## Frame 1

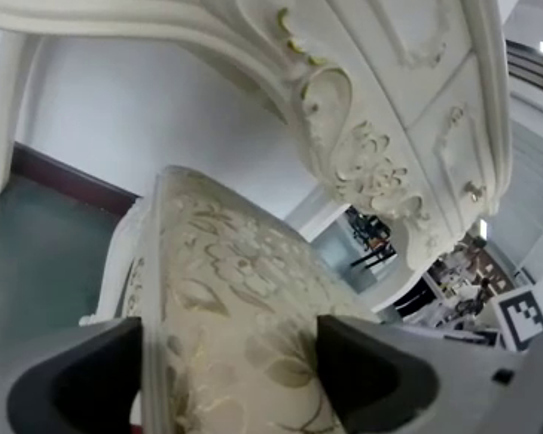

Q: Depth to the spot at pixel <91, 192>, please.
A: ~20.7 in
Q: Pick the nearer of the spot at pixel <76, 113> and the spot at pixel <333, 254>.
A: the spot at pixel <76, 113>
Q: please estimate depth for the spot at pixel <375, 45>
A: ~4.7 in
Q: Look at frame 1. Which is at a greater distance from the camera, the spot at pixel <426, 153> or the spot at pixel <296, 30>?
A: the spot at pixel <426, 153>
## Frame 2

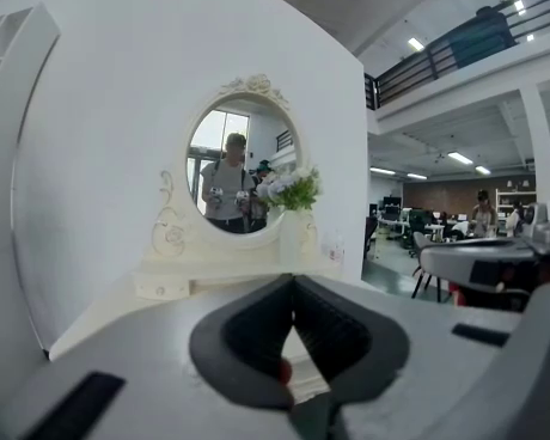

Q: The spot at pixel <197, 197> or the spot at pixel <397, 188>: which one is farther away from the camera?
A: the spot at pixel <397, 188>
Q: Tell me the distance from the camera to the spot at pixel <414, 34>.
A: ~83.9 in
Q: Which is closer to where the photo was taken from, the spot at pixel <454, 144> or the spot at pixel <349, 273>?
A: the spot at pixel <349, 273>
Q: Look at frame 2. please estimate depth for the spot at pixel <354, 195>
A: ~34.2 in
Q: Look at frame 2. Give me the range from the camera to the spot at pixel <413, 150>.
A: ~122.3 in
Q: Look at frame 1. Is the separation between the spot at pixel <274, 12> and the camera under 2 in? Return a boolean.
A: false
